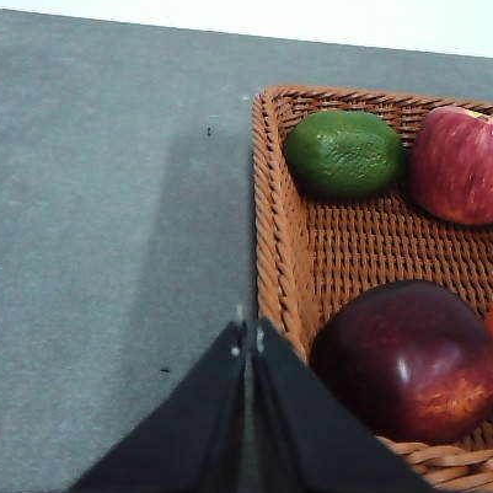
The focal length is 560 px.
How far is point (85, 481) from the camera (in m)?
0.071
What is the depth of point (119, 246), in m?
0.331
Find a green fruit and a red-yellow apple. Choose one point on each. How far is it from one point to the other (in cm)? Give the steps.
Green fruit: at (343, 154), depth ~ 34.2 cm
Red-yellow apple: at (472, 159), depth ~ 32.5 cm
Difference across the image ~ 7.2 cm
Depth difference = 34.2 - 32.5 = 1.7 cm
Total distance = sqrt(difference across the image**2 + depth difference**2) = sqrt(7.2**2 + 1.7**2) = 7.4 cm
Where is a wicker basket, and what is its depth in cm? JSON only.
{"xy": [325, 252], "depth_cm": 32.9}
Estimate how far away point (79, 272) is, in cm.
30.8
